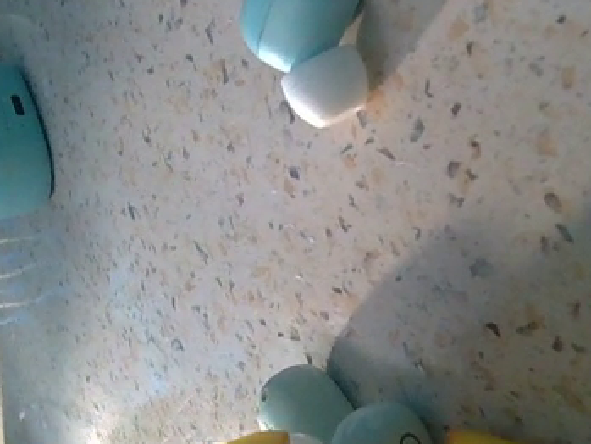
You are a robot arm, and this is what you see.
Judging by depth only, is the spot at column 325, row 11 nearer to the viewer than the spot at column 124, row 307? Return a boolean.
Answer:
True
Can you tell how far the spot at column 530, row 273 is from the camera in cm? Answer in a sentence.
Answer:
It's 7.9 cm away.
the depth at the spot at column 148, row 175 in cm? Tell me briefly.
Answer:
Approximately 17.1 cm.
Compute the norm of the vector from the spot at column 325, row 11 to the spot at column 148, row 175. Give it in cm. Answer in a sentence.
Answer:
I'd say 9.5 cm.
